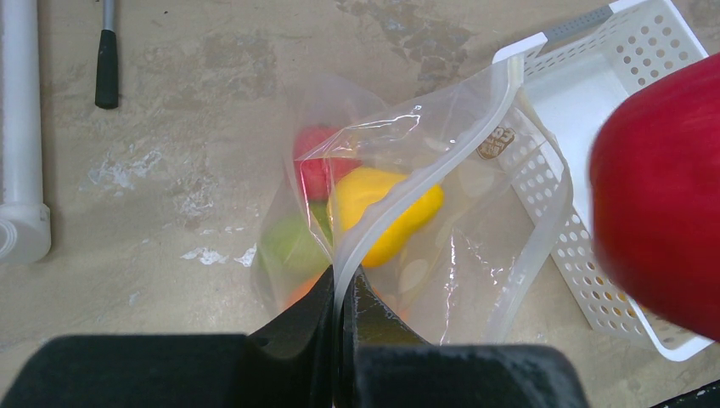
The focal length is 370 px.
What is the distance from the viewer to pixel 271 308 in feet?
1.11

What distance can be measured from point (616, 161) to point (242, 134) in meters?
0.34

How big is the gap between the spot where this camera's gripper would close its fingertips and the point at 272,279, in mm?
214

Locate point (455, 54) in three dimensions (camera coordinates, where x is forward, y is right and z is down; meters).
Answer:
(0.413, 0.102, -0.174)

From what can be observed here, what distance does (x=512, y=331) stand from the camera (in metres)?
0.36

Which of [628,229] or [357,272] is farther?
[357,272]

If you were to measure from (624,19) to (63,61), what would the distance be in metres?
0.57

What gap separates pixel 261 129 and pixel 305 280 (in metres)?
0.16

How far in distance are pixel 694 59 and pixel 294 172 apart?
408 millimetres

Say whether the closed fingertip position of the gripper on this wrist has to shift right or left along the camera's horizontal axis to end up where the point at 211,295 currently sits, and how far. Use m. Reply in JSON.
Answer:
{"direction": "left", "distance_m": 0.133}

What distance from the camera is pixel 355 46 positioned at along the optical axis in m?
0.40

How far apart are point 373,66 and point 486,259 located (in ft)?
0.78

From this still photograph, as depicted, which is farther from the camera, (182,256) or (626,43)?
(626,43)

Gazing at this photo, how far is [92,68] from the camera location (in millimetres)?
362

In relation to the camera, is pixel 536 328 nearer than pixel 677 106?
No

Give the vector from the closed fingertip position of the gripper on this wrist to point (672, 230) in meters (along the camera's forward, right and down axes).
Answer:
(-0.074, 0.071, -0.019)

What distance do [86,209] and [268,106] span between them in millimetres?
196

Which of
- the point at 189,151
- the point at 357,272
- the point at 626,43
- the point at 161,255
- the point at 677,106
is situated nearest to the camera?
the point at 677,106

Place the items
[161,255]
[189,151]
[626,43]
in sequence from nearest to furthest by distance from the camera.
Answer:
[161,255] < [189,151] < [626,43]

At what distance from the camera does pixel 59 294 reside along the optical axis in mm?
319

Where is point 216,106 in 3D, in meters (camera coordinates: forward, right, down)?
(0.369, -0.152, -0.102)

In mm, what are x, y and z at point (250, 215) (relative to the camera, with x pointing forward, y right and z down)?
(352, -112, 8)

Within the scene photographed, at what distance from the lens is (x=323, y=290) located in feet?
0.36

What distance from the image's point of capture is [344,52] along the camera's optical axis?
0.40 meters

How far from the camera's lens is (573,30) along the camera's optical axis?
33.7 cm

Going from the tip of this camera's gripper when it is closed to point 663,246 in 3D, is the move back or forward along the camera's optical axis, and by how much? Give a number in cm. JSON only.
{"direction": "back", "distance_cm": 7.2}

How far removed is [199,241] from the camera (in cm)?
34.2
